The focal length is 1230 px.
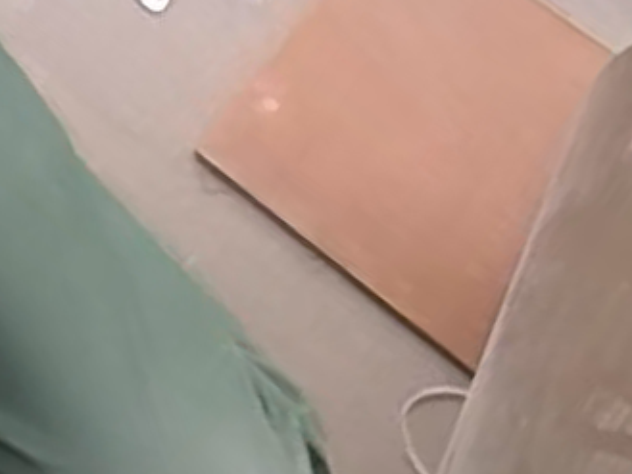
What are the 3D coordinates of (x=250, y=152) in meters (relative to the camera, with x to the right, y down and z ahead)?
(-0.047, -0.060, 0.870)

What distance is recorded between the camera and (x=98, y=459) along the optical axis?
50.6 centimetres

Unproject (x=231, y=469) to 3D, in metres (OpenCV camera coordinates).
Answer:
(-0.037, 0.099, 0.533)

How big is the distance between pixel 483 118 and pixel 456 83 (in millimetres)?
32

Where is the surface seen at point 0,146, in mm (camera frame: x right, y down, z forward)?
(-133, -38, 509)

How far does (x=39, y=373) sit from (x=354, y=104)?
16.95 inches

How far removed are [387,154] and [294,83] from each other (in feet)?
0.276

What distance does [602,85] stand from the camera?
0.569 m

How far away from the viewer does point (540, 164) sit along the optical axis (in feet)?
2.811

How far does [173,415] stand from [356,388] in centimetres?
31.9

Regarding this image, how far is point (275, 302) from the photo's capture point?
2.780ft

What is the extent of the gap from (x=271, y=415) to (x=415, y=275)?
29.2 cm

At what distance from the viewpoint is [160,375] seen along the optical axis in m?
0.524

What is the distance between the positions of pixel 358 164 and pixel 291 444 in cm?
33.3

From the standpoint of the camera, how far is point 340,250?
2.798 feet

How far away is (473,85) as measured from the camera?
874 mm

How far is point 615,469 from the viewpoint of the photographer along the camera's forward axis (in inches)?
17.02

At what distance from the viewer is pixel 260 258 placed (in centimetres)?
85.4
